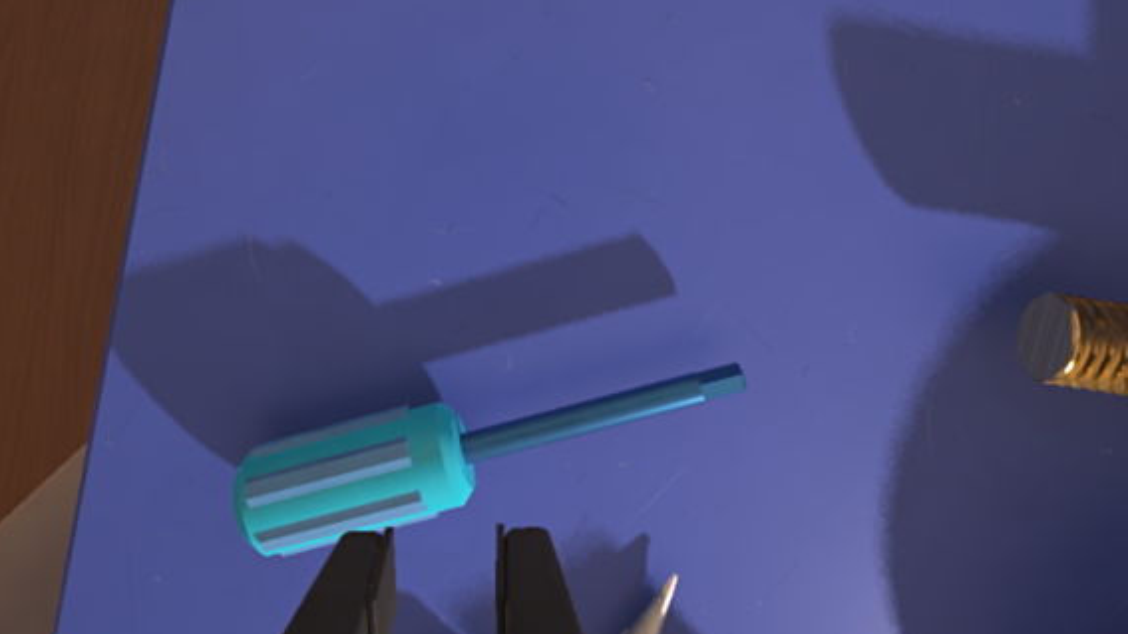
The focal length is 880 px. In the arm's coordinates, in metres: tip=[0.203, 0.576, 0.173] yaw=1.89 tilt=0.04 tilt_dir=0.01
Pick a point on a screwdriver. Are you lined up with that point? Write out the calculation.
Screwdriver: pixel (418, 462)
Where the gripper would land: (471, 360)
Offset right in the picture: about -0.011 m
Offset up in the picture: about -0.014 m
Picture right, in the arm's axes = (cos(yaw), sin(yaw)) = (cos(1.89), sin(1.89)) = (-0.314, 0.949)
Picture up, in the arm's axes = (-sin(yaw), cos(yaw)) = (-0.949, -0.314)
Move = offset right * picture right + offset up * picture up = -0.011 * (-0.314, 0.949) + (-0.014) * (-0.949, -0.314) = (0.017, -0.006) m
Target = tip + move = (0.203, 0.576) + (0.017, -0.006) = (0.220, 0.570) m
Distance to move = sqrt(0.017^2 + (-0.006)^2) = 0.018 m
Lined up (within 0.02 m)? 0.018 < 0.02, so yes
